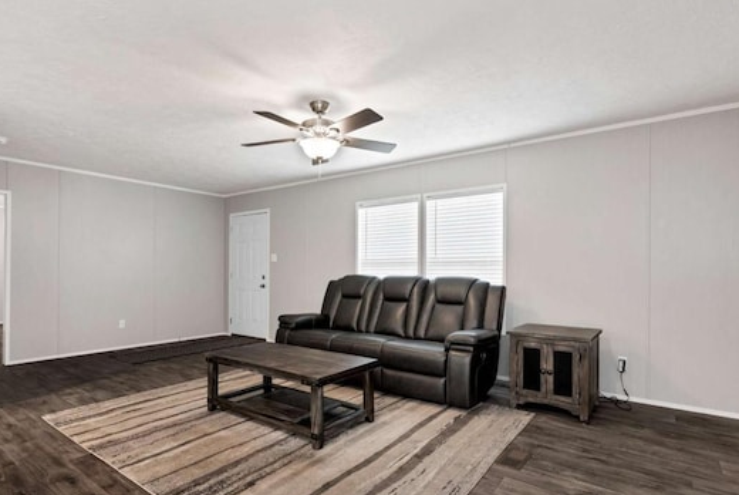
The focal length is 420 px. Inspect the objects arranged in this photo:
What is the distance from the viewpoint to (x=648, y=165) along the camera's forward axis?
3854 millimetres

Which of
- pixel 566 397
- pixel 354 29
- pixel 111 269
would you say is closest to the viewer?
pixel 354 29

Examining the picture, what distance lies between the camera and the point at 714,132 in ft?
11.8

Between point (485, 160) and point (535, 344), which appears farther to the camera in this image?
point (485, 160)

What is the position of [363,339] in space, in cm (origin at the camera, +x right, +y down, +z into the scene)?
(-7, 91, 412)

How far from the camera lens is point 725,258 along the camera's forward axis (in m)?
3.49

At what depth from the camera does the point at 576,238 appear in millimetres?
4173

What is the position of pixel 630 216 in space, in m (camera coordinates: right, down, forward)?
(2.34, -0.27, 3.90)

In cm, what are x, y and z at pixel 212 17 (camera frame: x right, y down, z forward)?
(-83, -120, 225)

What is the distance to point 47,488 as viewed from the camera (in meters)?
2.16

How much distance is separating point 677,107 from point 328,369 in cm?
349

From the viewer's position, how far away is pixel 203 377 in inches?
177

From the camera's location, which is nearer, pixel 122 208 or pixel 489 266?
pixel 489 266

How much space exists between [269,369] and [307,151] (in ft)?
5.52

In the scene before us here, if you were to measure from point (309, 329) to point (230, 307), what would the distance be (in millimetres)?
3221

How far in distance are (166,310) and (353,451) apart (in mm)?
5046

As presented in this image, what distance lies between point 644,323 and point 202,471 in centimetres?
374

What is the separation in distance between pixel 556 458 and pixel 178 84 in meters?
3.60

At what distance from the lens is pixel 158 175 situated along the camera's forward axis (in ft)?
19.6

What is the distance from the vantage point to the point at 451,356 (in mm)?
3597

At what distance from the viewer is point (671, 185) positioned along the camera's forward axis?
375cm

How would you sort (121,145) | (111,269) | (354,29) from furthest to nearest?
1. (111,269)
2. (121,145)
3. (354,29)

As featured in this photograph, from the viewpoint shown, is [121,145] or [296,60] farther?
[121,145]
